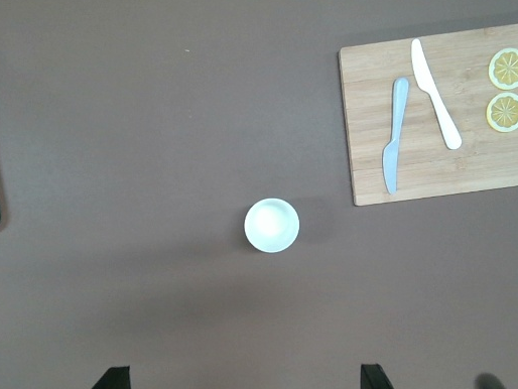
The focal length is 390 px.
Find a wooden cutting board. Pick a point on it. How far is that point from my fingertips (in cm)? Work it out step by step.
Where the fingertips would meet: pixel (245, 371), depth ≈ 16.4 cm
Wooden cutting board: pixel (454, 111), depth ≈ 59.5 cm
Forward = object depth - fingertip depth = 59.5 - 16.4 = 43.1 cm
Right of the fingertips ≈ 29.1 cm
Down from the fingertips ≈ -24.1 cm
Total distance = √(forward² + right² + down²) = √(43.1² + 29.1² + (-24.1)²) = 57.3 cm
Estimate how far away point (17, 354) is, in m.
0.656
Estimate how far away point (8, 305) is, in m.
0.647
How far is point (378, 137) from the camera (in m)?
0.599
